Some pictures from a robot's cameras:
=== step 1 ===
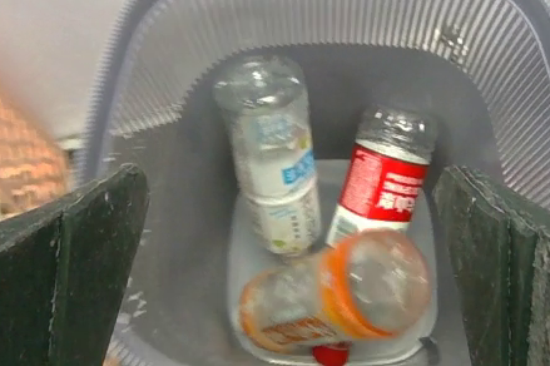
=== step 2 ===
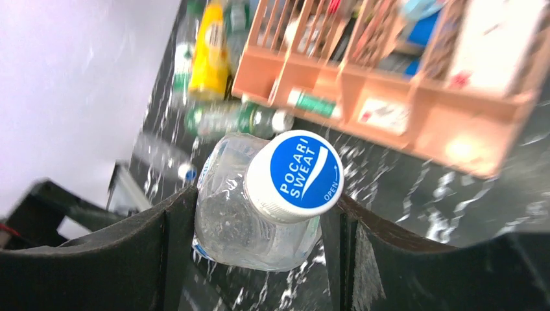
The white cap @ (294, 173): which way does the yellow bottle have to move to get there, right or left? right
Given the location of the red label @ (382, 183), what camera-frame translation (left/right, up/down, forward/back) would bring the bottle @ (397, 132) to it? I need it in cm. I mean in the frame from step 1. 1.2 left, 4.0 down, 0.5 back
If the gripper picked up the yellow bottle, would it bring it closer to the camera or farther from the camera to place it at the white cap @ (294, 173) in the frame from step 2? closer
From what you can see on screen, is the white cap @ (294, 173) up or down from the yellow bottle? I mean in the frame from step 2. down
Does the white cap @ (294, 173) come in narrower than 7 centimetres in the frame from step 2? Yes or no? Yes
